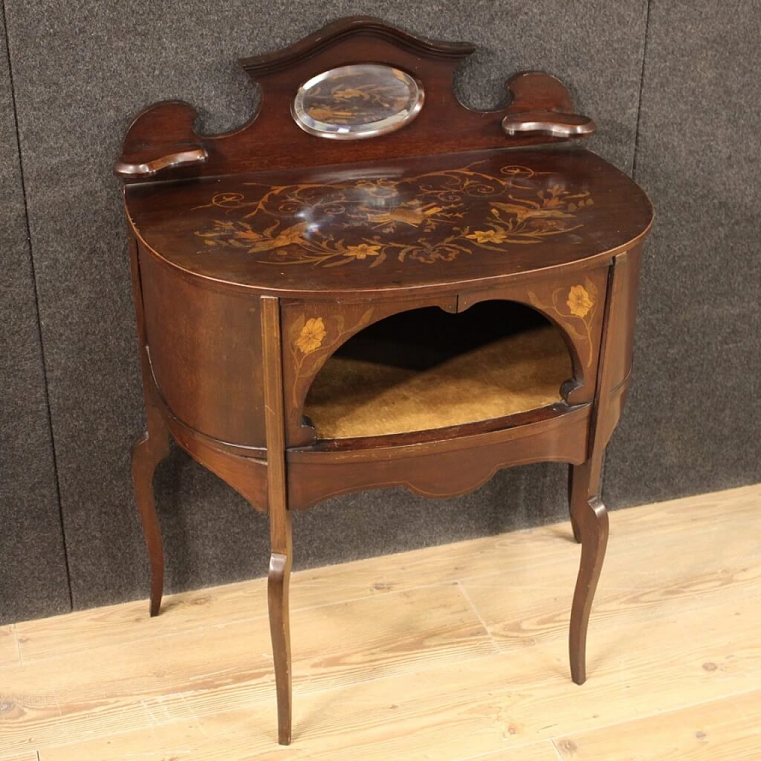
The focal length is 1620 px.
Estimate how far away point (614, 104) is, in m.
2.770
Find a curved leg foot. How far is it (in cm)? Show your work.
Position in the image: (147, 502)
Opposite edges: (148, 426), (154, 615)
Apparent span = sqrt((154 - 148)**2 + (615 - 426)**2) = 189 px
Real span ~ 31.7 cm
Depth = focal length * real span / apparent span = 1620 * 31.7 / 189 = 271.7 cm
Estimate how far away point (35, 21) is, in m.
2.439
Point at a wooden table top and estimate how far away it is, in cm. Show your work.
Position in the image: (395, 222)
Opposite edges: (140, 233), (650, 206)
Apparent span = sqrt((650 - 140)**2 + (233 - 206)**2) = 511 px
Real span ~ 75.1 cm
Depth = focal length * real span / apparent span = 1620 * 75.1 / 511 = 238.1 cm
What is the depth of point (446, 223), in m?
2.380
